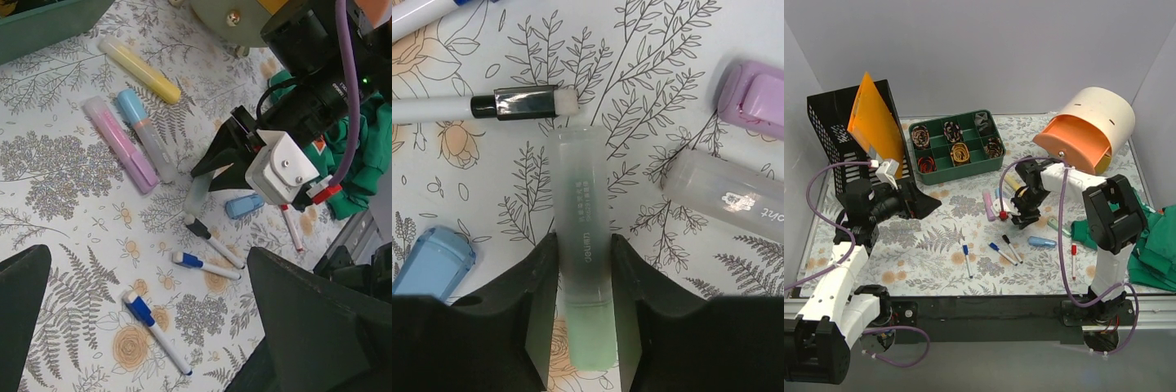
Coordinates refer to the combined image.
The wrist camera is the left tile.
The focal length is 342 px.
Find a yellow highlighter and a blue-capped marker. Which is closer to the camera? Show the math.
Yellow highlighter: at (140, 70), depth ≈ 42.0 cm
Blue-capped marker: at (164, 340), depth ≈ 34.2 cm
Comparison: 34.2 < 42.0
Closer: blue-capped marker
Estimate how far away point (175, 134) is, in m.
0.448
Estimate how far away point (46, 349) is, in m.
0.281
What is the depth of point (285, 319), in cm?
10.8
